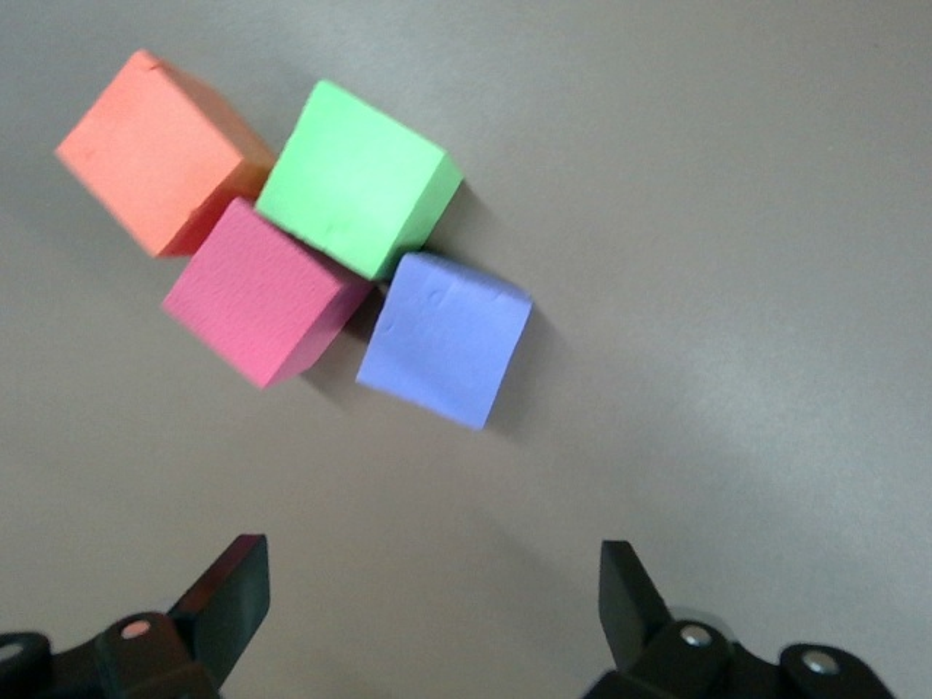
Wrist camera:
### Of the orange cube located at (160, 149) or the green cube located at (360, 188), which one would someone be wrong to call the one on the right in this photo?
The orange cube.

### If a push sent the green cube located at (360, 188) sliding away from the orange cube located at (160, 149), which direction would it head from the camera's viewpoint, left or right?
Right.

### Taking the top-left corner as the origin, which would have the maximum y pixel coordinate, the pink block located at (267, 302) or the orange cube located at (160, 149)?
The pink block.

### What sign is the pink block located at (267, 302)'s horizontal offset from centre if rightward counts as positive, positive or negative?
Negative.

